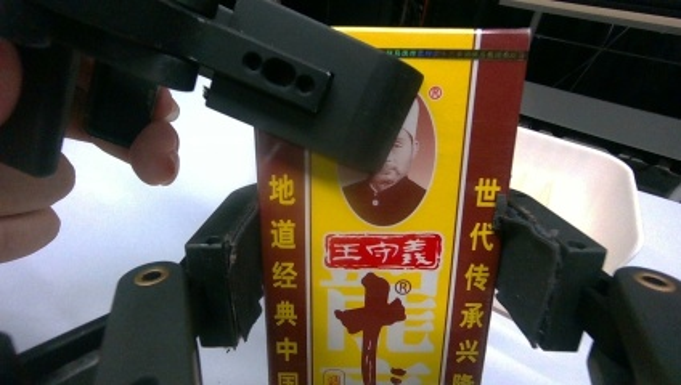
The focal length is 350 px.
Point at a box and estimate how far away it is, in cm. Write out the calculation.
Pixel: (381, 243)
Edge pixels: (260, 206), (493, 206)
Size in pixels = 493 - 260 = 233 px
True size ≈ 5.2 cm
Depth = focal length * true size / size in pixels = 350 * 5.2 / 233 = 7.8 cm
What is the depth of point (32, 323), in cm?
22.5
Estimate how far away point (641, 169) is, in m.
1.765
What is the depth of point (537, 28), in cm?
149.2
